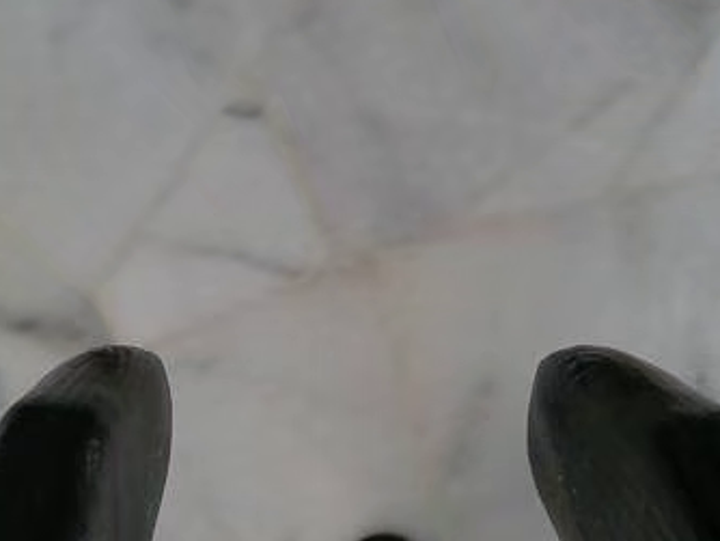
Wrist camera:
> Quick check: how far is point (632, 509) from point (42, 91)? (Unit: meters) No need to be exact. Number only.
0.82
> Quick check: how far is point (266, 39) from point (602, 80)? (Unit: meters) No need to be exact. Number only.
0.29
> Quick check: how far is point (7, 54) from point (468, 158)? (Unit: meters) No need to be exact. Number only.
0.45
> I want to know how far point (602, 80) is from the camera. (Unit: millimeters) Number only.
755
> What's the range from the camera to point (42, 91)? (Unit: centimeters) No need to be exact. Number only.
81
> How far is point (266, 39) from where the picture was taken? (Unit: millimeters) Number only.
798
